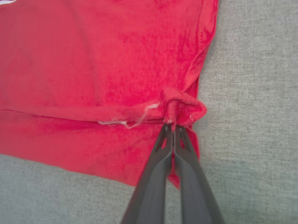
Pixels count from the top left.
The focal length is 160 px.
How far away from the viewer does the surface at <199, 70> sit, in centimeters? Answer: 11.9 centimeters from the camera.
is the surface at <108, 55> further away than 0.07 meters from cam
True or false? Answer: True.
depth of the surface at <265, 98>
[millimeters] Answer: Looks like 100 millimeters.
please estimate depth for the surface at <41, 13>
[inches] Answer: Around 9.1 inches.
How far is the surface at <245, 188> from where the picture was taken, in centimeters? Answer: Roughly 9.5 centimeters from the viewpoint.
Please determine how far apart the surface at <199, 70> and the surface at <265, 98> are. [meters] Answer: Just about 0.049 meters.
